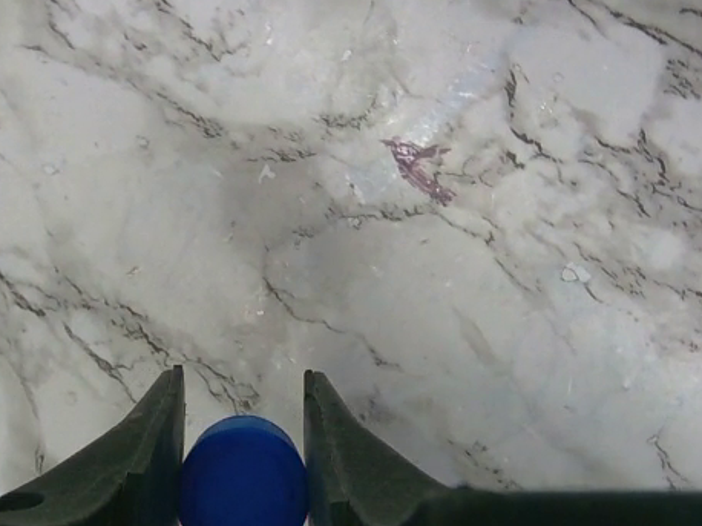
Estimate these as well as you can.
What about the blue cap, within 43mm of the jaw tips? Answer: Yes.
